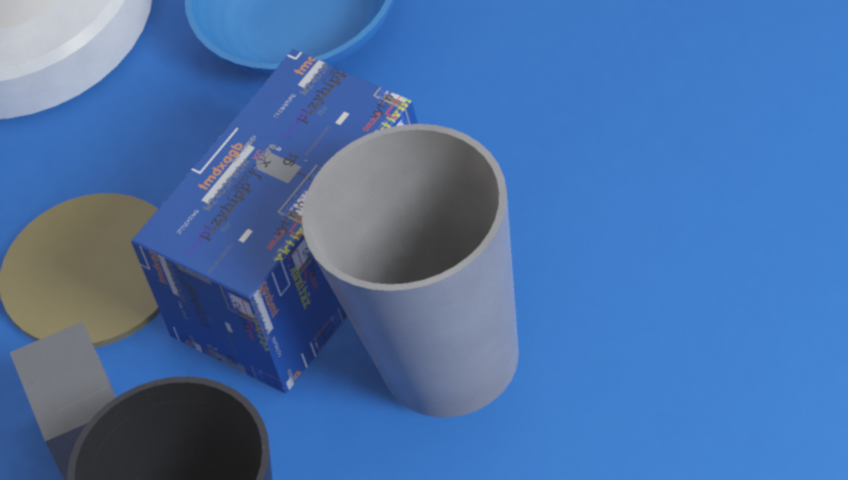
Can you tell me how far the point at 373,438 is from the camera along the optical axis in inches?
56.54

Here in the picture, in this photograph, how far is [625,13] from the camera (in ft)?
5.098

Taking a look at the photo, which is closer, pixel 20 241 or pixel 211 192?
pixel 211 192

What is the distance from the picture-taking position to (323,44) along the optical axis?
61.83 inches

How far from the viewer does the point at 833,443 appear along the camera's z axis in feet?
4.570

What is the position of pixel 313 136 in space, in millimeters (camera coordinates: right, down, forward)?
(-48, -45, 1447)

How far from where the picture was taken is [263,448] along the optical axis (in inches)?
53.08

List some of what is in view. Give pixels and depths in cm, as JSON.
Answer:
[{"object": "box", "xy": [250, 225], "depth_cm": 142.4}, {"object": "coaster", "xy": [80, 270], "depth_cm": 151.5}]

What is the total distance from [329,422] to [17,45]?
10.07 inches

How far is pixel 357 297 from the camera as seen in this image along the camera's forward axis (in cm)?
135.6

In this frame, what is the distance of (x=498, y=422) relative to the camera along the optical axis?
1429 millimetres

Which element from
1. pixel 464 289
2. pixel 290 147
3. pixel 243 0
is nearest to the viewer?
pixel 464 289

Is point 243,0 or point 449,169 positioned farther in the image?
point 243,0

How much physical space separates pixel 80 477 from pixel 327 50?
293mm

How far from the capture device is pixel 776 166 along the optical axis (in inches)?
58.45

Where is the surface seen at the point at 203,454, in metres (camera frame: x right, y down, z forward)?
(-0.093, 0.091, 1.405)

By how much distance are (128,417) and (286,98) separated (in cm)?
17.0

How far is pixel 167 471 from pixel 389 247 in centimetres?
13.5
